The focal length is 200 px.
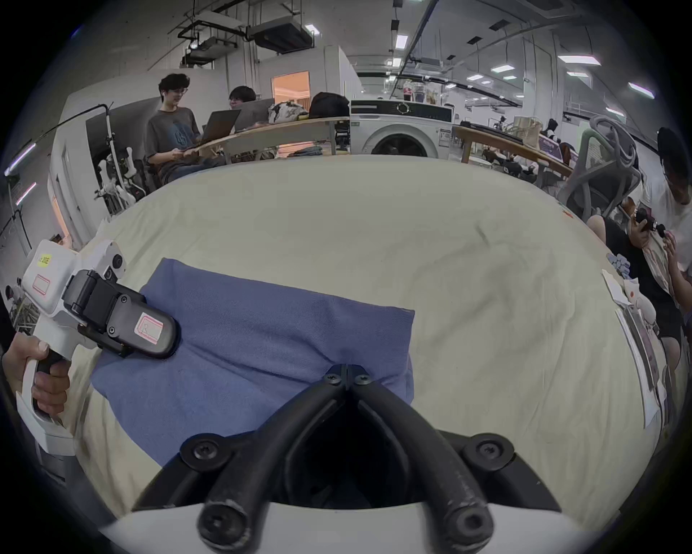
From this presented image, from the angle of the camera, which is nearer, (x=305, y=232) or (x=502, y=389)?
(x=502, y=389)

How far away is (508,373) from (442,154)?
1249 mm

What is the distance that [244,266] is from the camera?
0.689 ft

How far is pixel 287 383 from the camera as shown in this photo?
0.12 m

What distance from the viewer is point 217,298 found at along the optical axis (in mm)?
145

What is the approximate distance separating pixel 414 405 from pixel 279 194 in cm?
40.8

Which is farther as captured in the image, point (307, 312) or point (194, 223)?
point (194, 223)

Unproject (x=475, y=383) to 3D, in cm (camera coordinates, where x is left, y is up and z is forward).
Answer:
(-9.0, -7.3, 11.1)

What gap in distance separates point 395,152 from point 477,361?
1226mm

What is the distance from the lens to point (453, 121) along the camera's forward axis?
0.83 m

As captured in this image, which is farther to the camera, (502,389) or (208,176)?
(208,176)

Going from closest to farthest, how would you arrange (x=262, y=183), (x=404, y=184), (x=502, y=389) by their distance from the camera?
(x=502, y=389) → (x=404, y=184) → (x=262, y=183)

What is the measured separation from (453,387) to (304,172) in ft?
1.90

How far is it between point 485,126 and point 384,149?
0.67 metres

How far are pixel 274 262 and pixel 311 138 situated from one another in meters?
1.16

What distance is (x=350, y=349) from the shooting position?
0.12 metres

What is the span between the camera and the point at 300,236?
24.9cm

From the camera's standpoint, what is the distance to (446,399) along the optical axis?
108 mm

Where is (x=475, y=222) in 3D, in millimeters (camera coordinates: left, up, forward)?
(-203, 86, 275)

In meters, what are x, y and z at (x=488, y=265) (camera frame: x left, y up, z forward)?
(-0.164, 0.014, 0.199)

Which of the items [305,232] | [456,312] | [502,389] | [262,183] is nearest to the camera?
[502,389]

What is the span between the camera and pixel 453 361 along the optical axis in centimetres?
12.6

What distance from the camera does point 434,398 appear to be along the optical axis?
0.363ft
